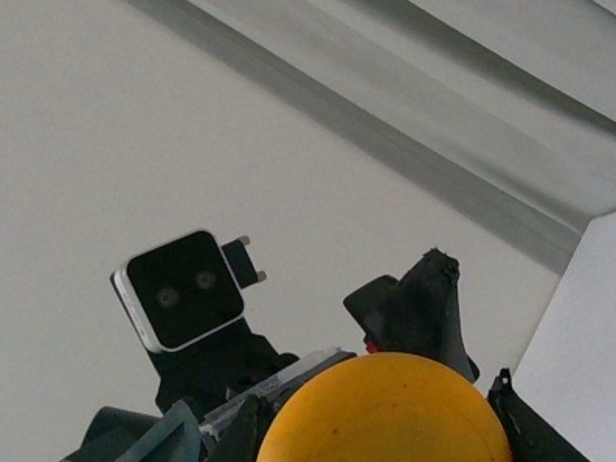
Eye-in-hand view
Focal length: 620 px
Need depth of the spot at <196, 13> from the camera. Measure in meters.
0.876 m
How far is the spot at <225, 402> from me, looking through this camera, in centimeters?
21.6 cm
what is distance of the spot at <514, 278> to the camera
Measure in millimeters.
896 mm
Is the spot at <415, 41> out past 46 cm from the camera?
yes
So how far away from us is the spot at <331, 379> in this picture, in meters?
0.084 m
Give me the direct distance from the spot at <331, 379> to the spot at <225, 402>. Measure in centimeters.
14.2 cm
